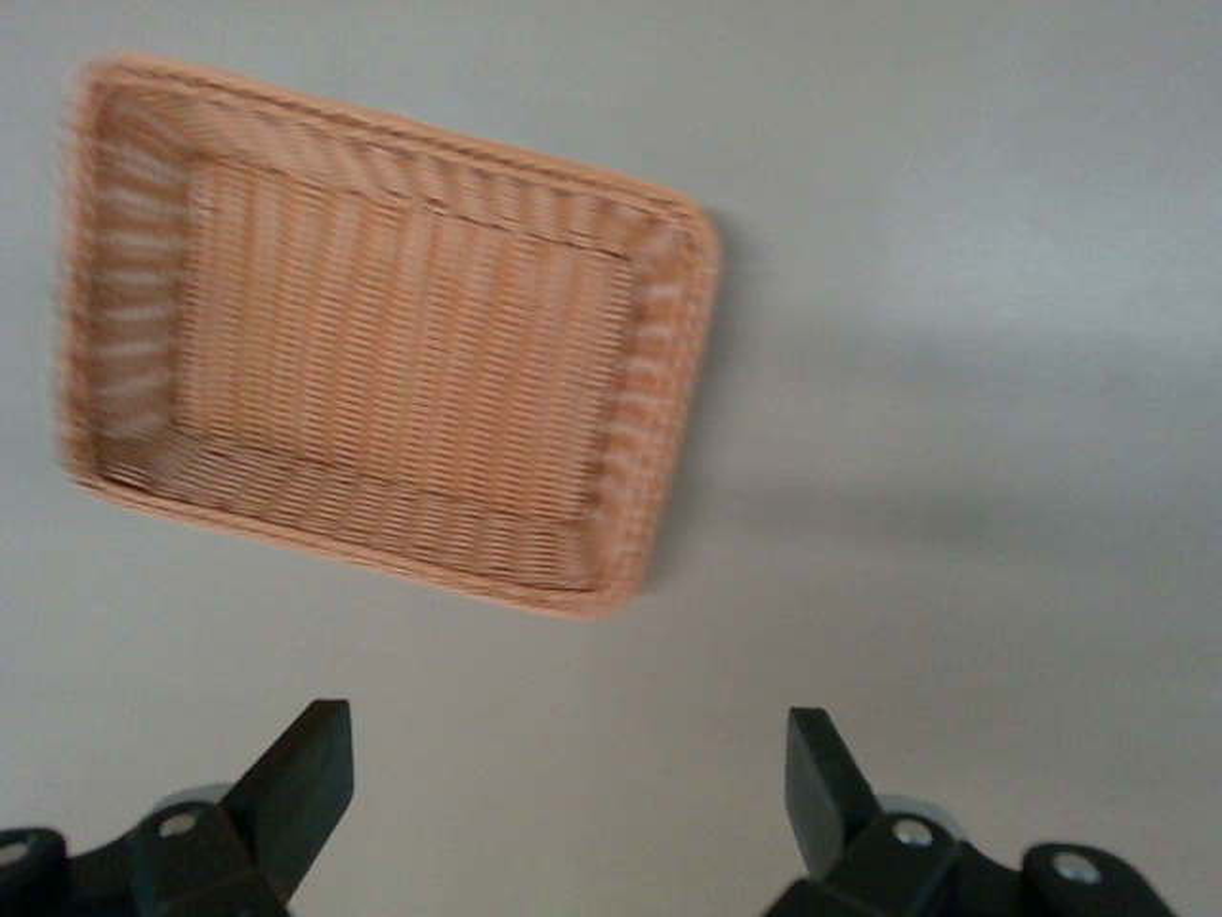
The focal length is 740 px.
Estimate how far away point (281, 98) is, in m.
0.368
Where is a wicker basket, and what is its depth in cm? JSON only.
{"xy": [371, 339], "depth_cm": 45.4}
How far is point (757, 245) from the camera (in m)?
0.440
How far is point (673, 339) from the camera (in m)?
0.398
